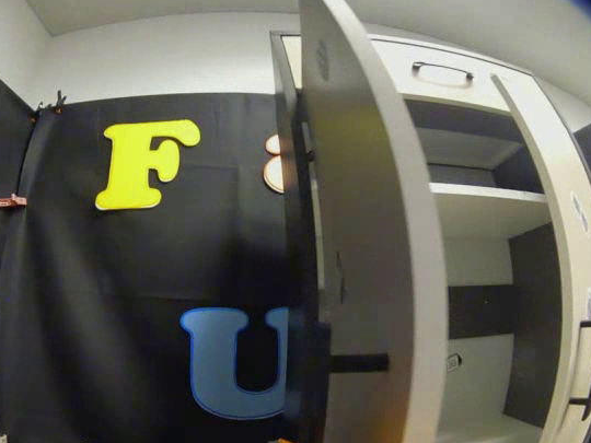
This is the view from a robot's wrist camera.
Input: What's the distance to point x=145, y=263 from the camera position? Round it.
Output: Roughly 79 centimeters
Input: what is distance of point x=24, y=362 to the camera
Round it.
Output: Roughly 59 centimeters
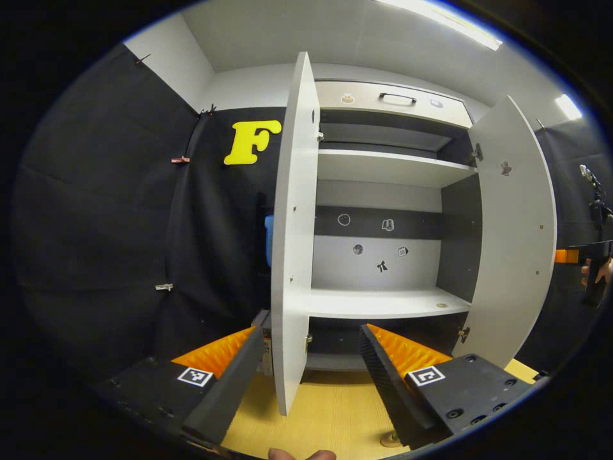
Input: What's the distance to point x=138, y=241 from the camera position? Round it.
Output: Roughly 65 centimeters
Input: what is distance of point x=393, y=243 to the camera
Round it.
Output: Roughly 72 centimeters
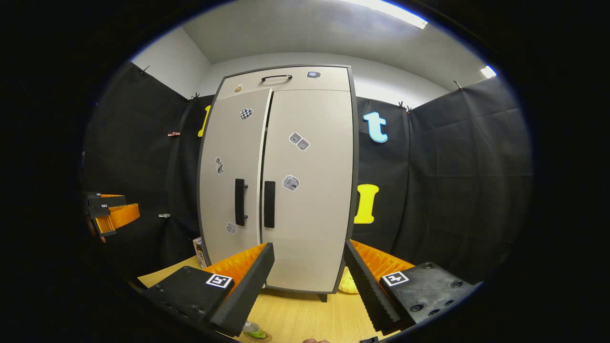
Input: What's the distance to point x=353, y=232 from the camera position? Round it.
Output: Roughly 101 centimeters
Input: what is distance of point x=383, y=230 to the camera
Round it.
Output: Roughly 100 centimeters
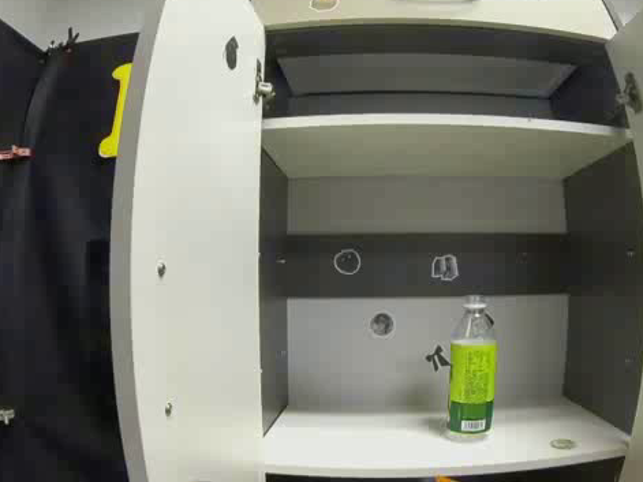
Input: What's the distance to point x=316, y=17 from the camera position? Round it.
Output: Roughly 50 centimeters
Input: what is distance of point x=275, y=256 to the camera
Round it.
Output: Roughly 64 centimeters
